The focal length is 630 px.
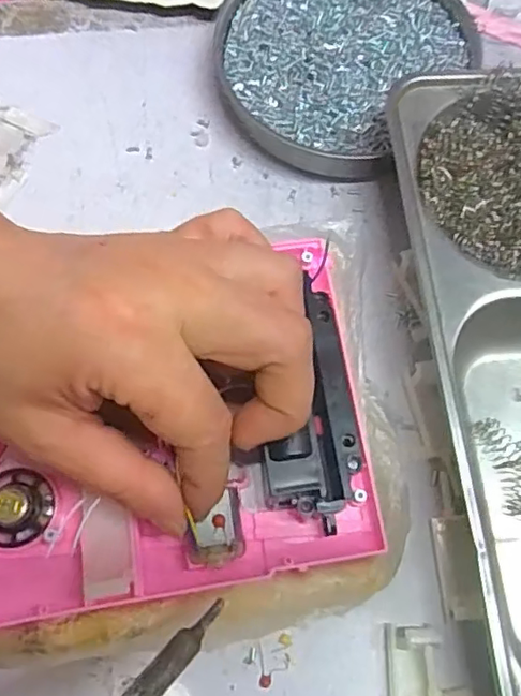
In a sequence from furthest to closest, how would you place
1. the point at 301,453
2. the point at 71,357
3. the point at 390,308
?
the point at 390,308, the point at 301,453, the point at 71,357

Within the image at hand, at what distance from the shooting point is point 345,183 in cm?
32.7

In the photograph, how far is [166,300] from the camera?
7.08 inches

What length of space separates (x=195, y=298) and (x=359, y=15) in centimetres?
25.2

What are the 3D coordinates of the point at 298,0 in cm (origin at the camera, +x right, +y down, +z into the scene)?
(2.2, -19.5, 35.5)

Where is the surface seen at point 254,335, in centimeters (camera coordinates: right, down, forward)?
(-0.2, -0.4, 18.5)

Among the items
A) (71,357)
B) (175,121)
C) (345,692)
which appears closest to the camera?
(71,357)

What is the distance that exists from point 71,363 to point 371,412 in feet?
0.426

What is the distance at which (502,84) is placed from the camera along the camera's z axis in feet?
0.969

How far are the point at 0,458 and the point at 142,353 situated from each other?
10.5cm

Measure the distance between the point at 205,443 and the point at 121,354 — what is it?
3.7 cm

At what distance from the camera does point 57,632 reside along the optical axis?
21.5cm

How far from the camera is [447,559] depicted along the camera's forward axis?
0.856 ft

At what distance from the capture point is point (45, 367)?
0.572ft

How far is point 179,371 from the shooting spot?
0.182m

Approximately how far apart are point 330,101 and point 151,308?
0.213 m

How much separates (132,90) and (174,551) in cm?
24.6

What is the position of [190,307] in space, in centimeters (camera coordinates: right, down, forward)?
(-2.1, -1.2, 18.4)

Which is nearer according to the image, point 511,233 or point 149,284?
point 149,284

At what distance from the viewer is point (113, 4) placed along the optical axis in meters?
0.363

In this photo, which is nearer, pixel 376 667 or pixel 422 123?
pixel 376 667

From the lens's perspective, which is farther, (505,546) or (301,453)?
(505,546)

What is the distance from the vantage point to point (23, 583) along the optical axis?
0.231 meters
